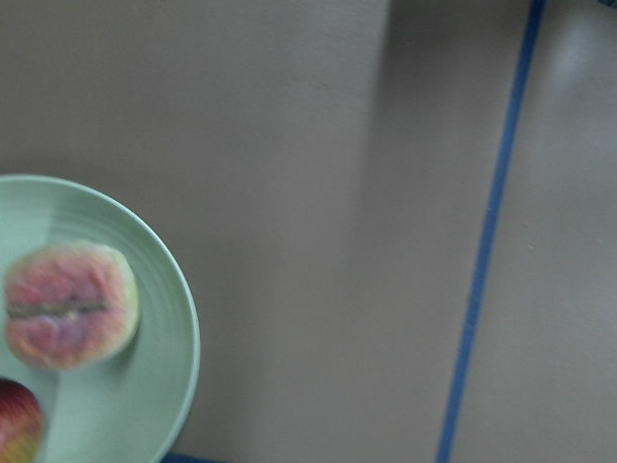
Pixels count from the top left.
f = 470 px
The camera depth at point [137, 92] is 34.1 cm.
The Euclidean distance from point [559, 159] to point [137, 92] measures 32.2 cm.
The distance between the lens and point [559, 159] is 36.0 cm.
As far as I can tell, point [546, 306] is 35.2 cm from the camera.
